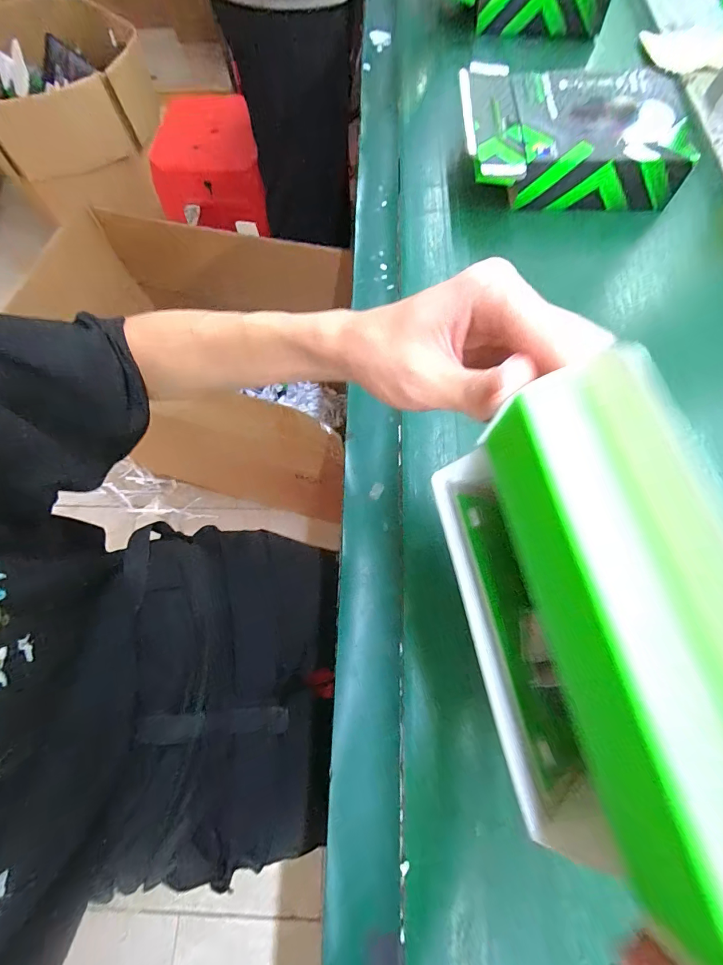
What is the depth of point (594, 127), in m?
0.420
